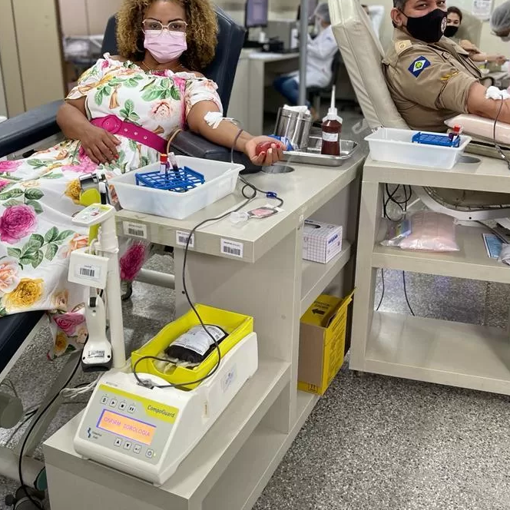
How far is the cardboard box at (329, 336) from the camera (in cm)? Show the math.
Edge pixels: (327, 294), (314, 394)
True size ≈ 27.5 cm
Size in the image = √((327 − 314)² + (394 − 294)²) = 101 px
Focal length ≈ 590 px
Distance = focal length × true size ÷ size in the image = 590 × 27.5 ÷ 101 = 160.6 cm
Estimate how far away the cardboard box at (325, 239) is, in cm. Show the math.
Edge pixels: (321, 222), (321, 263)
True size ≈ 11.4 cm
Size in the image = 263 − 222 = 41 px
Distance = focal length × true size ÷ size in the image = 590 × 11.4 ÷ 41 = 164.0 cm
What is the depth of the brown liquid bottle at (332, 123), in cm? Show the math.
Edge pixels: (333, 90), (332, 156)
True size ≈ 18.0 cm
Size in the image = √((333 − 332)² + (156 − 90)²) = 66 px
Distance = focal length × true size ÷ size in the image = 590 × 18.0 ÷ 66 = 160.9 cm
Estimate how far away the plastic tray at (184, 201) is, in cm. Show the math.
Edge pixels: (121, 208), (243, 166)
True size ≈ 25.4 cm
Size in the image = √((243 − 121)² + (208 − 166)²) = 129 px
Distance = focal length × true size ÷ size in the image = 590 × 25.4 ÷ 129 = 116.2 cm
